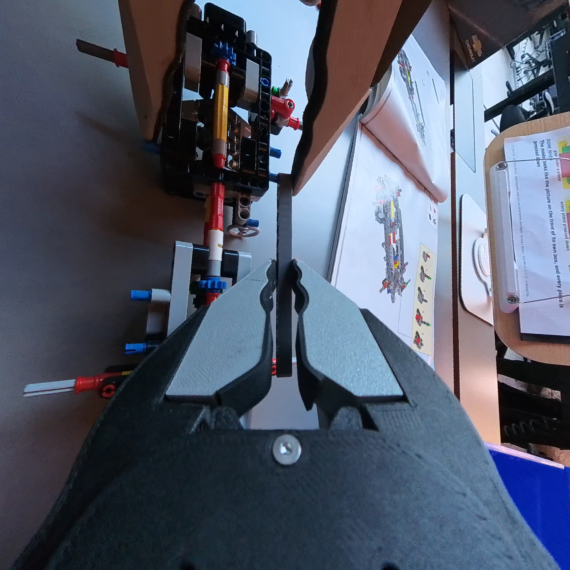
Farther one, pixel <564, 506> or pixel <209, 207>?
[A] pixel <564, 506>
[B] pixel <209, 207>
[A]
Farther one, pixel <142, 336> or pixel <281, 22>?
[A] pixel <281, 22>
[B] pixel <142, 336>
[A]
Farther one, pixel <201, 549> or pixel <45, 380>?
[A] pixel <201, 549>
[B] pixel <45, 380>
[B]
Compute the depth of pixel <180, 7> in camera coordinates.
[A] 8.1 centimetres
[B] 34.9 centimetres
[C] 3.9 centimetres
[D] 16.9 centimetres
[A]
Please determine how far apart pixel <209, 207> and pixel <180, 7> are.
[A] 7.4 centimetres
[B] 10.9 centimetres
[C] 5.1 centimetres
[D] 3.4 centimetres
[A]
In three-dimensional space, how far apart are pixel <45, 380> and pixel <201, 549>?
[A] 13.2 centimetres
[B] 22.1 centimetres
[C] 7.9 centimetres
[D] 4.8 centimetres
[A]
